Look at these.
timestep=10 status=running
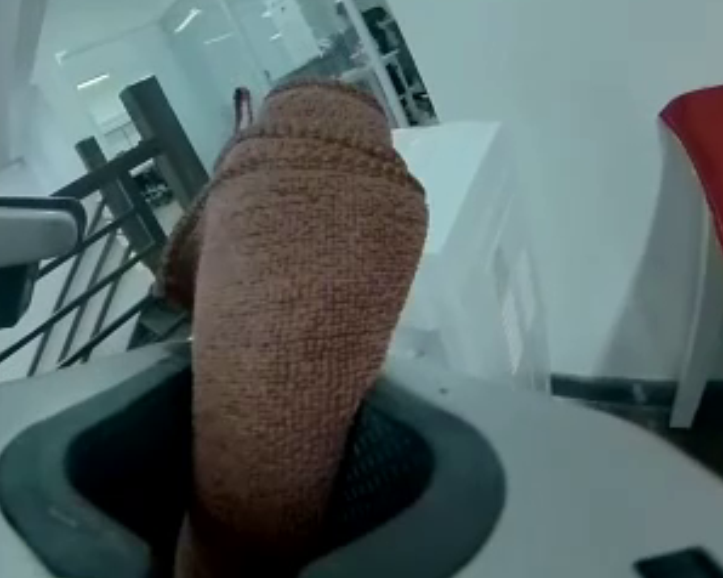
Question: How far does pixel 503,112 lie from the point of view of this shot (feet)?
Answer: About 2.0 feet.

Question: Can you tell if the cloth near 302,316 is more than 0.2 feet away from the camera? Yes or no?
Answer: Yes

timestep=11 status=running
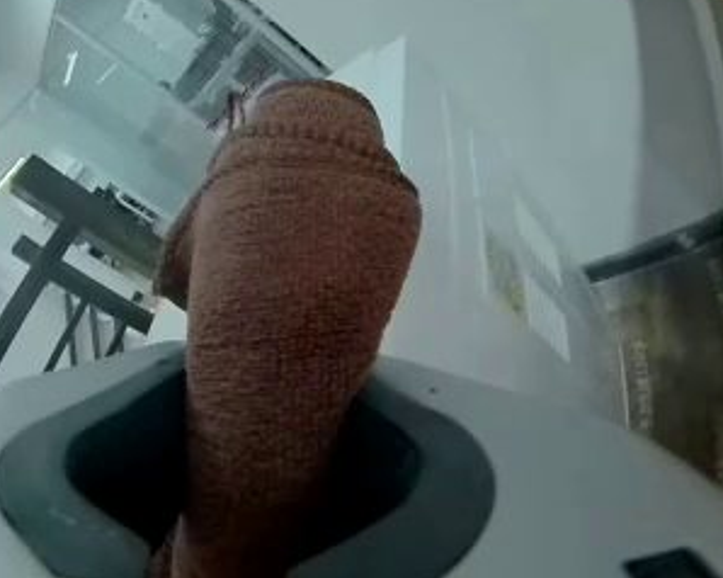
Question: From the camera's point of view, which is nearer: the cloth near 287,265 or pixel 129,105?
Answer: The cloth near 287,265 is in front.

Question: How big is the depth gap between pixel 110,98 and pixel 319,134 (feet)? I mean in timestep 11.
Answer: 8.8 feet farther.

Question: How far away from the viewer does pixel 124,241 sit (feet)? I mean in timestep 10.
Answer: Roughly 7.9 feet.

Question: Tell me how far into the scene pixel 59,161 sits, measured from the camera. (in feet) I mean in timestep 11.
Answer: Close to 9.4 feet.

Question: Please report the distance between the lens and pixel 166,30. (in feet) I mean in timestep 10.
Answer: Around 10.3 feet.

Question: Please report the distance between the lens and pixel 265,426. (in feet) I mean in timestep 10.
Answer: Estimated at 0.3 feet.

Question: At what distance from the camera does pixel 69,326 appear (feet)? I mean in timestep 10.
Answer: About 7.1 feet.

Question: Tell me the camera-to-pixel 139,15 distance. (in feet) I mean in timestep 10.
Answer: The depth is 9.6 feet.

